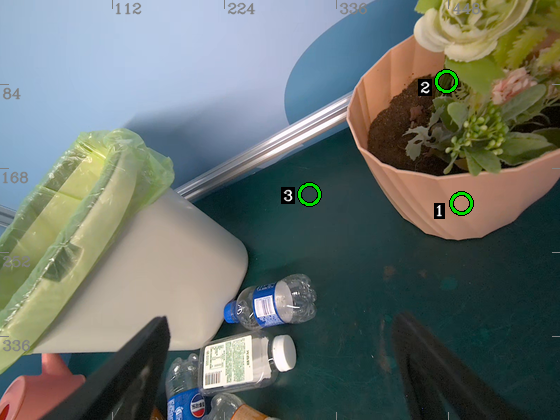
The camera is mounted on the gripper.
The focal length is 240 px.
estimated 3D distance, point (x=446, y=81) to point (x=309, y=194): 27.7 cm
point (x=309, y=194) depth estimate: 47.9 cm
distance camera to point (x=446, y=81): 24.8 cm
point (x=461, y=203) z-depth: 21.7 cm
